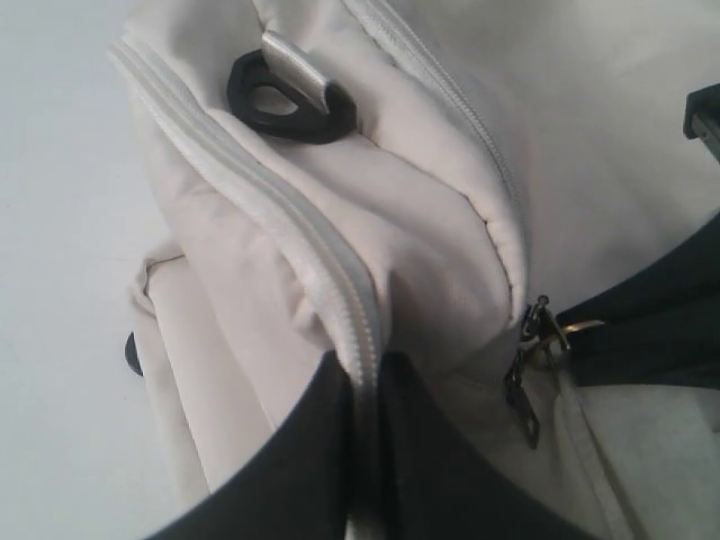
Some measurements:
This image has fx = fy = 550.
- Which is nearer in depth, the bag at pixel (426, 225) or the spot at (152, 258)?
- the bag at pixel (426, 225)
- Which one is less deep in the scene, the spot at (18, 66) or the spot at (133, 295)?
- the spot at (133, 295)
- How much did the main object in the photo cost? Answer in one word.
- Unknown
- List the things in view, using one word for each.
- Bag, zippers, ring, gripper, surface
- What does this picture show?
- A close-up of a pale pink fabric item that looks like a bag, with zippers and a black plastic ring, lying on a light surface with dark gripper parts in view.
